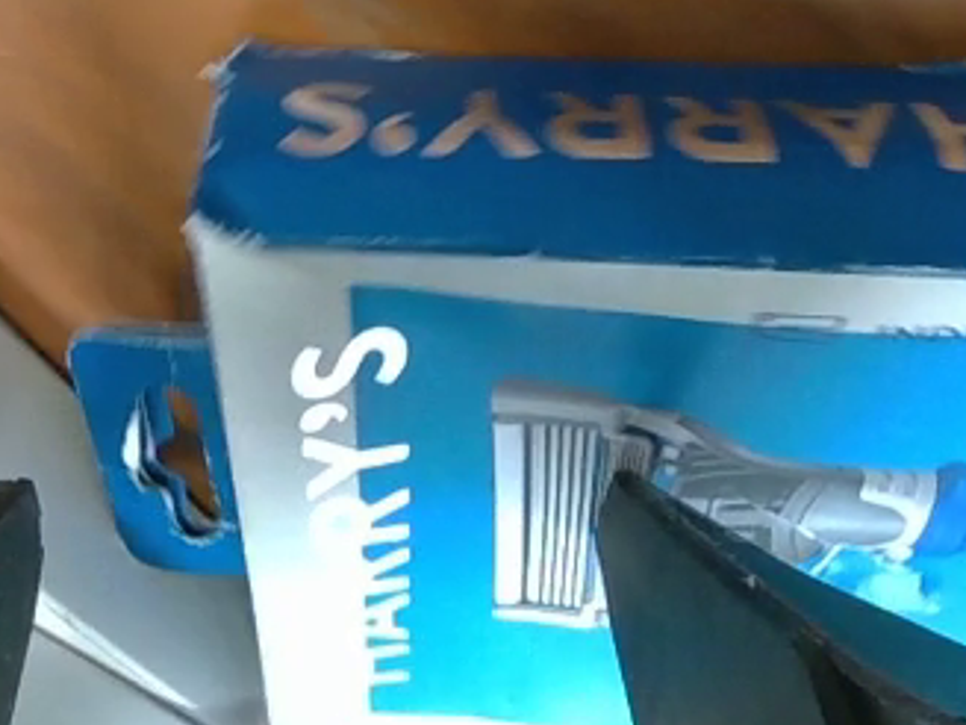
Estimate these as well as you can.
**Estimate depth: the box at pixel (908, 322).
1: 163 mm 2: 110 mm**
2

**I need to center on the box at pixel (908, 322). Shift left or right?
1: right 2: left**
1

